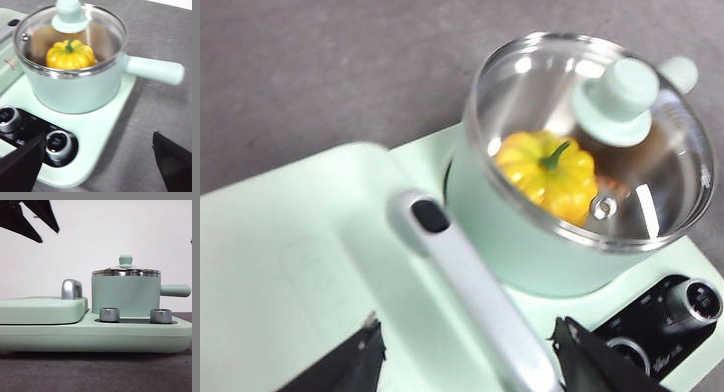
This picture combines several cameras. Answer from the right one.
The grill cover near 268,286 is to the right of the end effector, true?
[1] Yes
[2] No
[2] No
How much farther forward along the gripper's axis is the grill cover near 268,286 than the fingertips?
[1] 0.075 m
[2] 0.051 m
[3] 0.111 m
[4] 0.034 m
[3] 0.111 m
